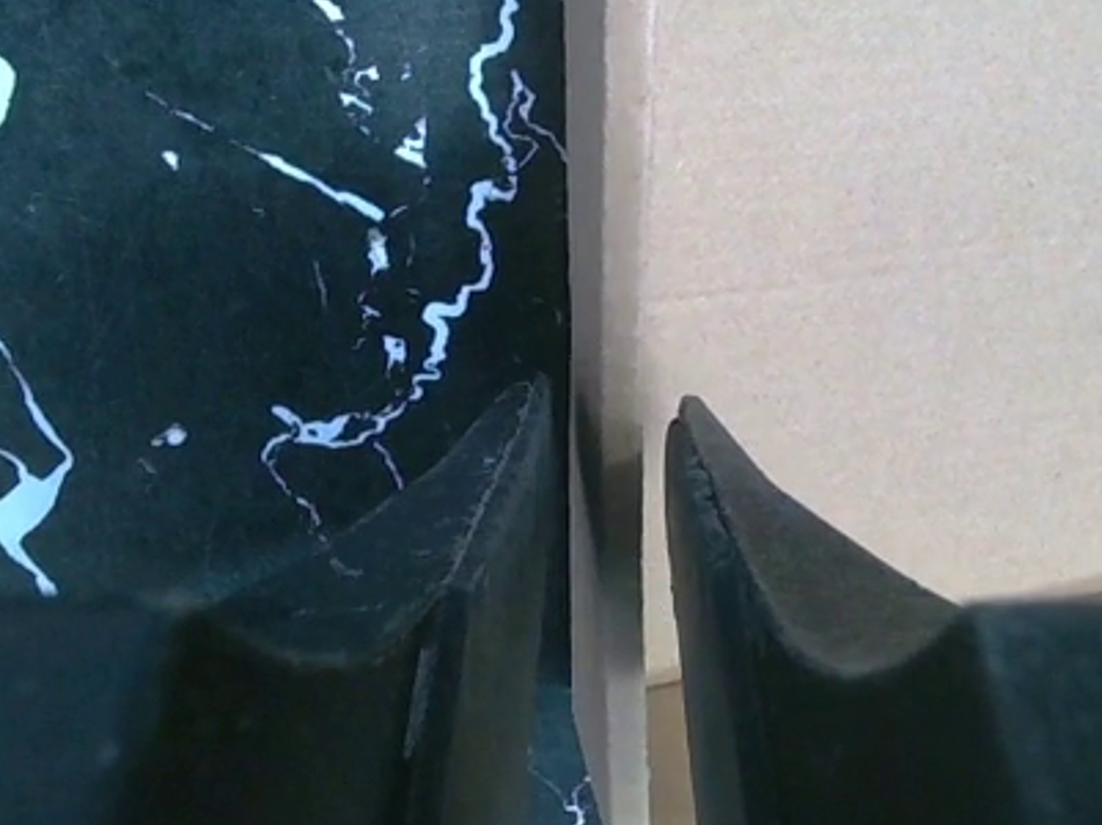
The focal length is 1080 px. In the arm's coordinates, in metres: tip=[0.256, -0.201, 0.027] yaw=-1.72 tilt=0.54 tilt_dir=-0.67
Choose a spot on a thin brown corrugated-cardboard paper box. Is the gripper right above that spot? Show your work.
Thin brown corrugated-cardboard paper box: at (1042, 37)
Where the gripper would land: (604, 416)
Offset right in the image ≈ 0.068 m
Offset up in the image ≈ 0.048 m
Image right, in the arm's axes = (cos(yaw), sin(yaw)) = (cos(-1.72), sin(-1.72)) = (-0.149, -0.989)
Image up, in the arm's axes = (-sin(yaw), cos(yaw)) = (0.989, -0.149)
Move = offset right × image right + offset up × image up = 0.068 × (-0.149, -0.989) + 0.048 × (0.989, -0.149) = (0.037, -0.074) m
New position = tip + move = (0.256, -0.201) + (0.037, -0.074) = (0.293, -0.275) m
Distance to move = √(0.037² + (-0.074)²) = 0.083 m
Lined up (within 0.02 m)? 0.083 ≥ 0.02, so no
